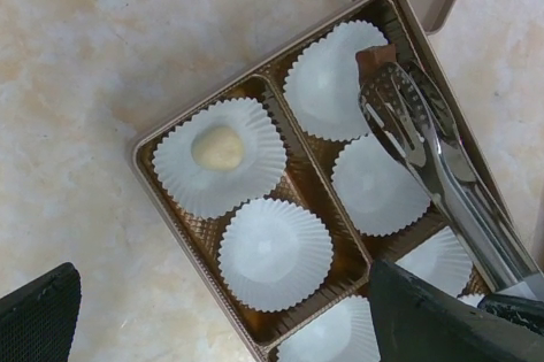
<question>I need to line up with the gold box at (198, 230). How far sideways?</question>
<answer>1.7 cm to the left, more or less.</answer>
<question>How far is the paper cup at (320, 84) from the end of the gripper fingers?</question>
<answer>The fingertips are 22.9 cm from the paper cup at (320, 84).</answer>
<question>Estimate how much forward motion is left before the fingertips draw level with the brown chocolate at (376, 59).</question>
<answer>Close to 18.1 cm.</answer>
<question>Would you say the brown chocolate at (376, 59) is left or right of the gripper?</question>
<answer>Right for the brown chocolate at (376, 59).</answer>
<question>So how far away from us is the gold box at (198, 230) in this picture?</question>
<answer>Approximately 32.8 cm.</answer>
